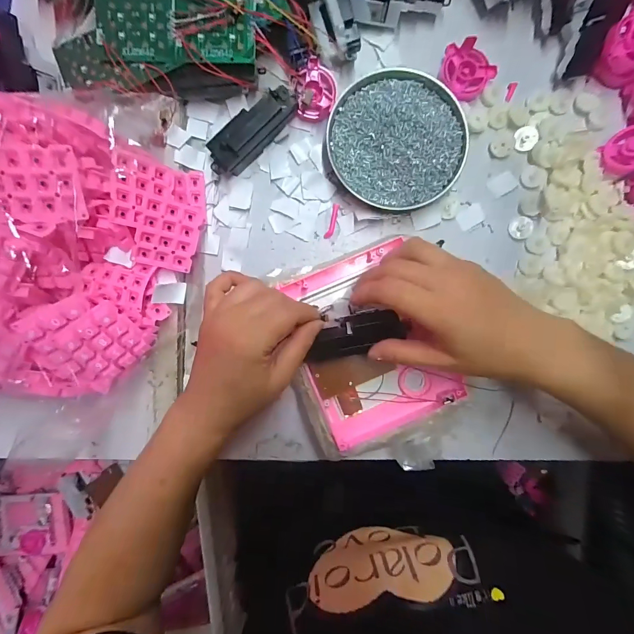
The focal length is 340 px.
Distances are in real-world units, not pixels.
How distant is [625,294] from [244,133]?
41.6cm

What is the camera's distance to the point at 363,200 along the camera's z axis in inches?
13.74

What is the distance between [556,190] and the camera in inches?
14.00

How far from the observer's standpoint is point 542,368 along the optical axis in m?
0.231

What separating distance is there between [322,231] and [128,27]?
0.821ft

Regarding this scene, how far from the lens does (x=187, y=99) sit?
0.352 m

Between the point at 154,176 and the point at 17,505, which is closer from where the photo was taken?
the point at 154,176

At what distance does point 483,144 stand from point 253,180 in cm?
24.3

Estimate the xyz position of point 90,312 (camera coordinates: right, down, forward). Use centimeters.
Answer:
(-17.4, -0.4, 26.4)

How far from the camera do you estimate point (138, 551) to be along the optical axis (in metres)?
0.274

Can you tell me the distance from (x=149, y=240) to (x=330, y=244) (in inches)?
6.74

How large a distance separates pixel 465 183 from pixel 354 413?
26.4cm

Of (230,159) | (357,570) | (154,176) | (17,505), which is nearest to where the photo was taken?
(357,570)

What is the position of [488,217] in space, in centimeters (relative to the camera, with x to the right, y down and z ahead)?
(18.2, -10.5, 36.4)

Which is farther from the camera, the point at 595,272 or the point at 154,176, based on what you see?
the point at 595,272

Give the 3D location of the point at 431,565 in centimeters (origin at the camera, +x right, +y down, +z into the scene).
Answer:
(7.8, 17.0, 23.5)

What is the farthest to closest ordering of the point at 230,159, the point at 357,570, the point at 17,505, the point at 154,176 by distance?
1. the point at 17,505
2. the point at 230,159
3. the point at 154,176
4. the point at 357,570

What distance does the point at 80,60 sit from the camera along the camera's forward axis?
12.70 inches

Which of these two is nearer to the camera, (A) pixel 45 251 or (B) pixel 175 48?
(A) pixel 45 251

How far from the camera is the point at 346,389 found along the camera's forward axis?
0.328 m

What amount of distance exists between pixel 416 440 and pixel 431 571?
0.368 feet

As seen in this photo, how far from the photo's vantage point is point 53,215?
0.834ft

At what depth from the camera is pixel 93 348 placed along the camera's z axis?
0.273 m
